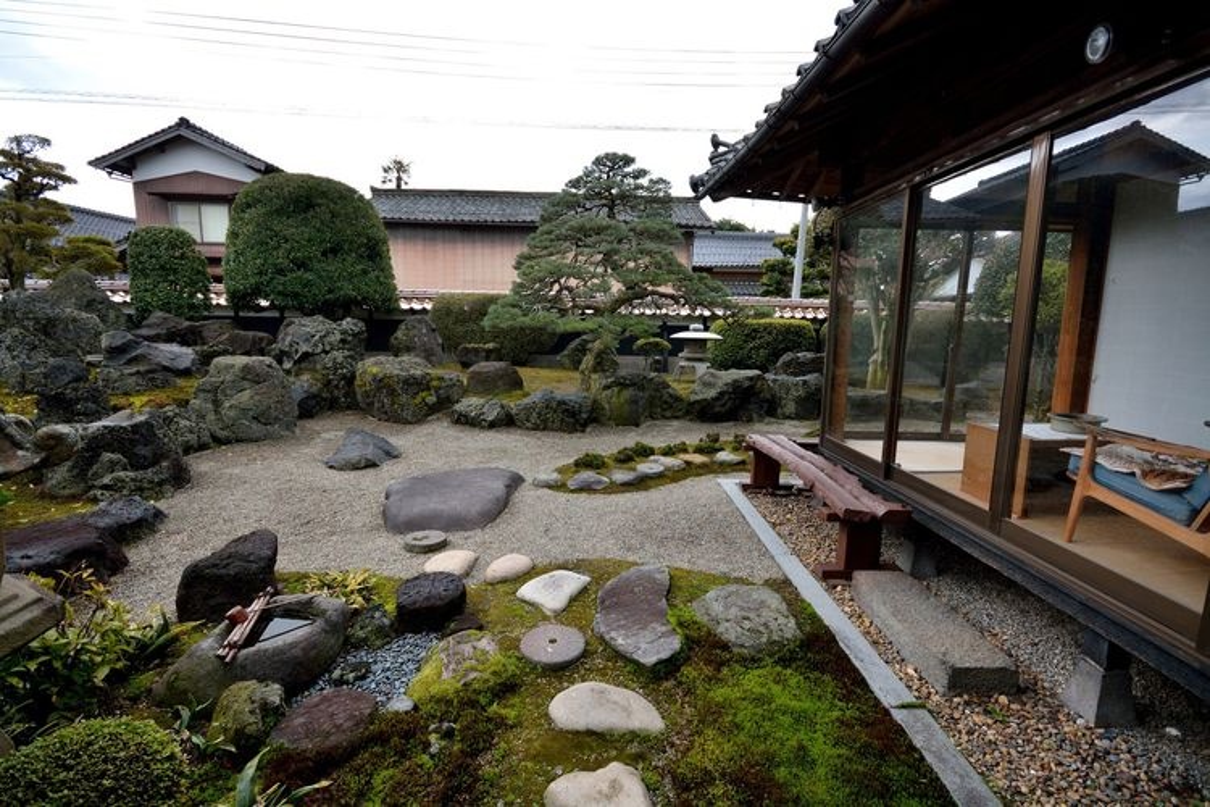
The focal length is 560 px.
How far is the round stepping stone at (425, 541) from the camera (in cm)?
423.0
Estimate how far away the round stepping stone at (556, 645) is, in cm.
282.0
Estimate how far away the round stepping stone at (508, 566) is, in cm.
378.1
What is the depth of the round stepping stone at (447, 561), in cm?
391.0
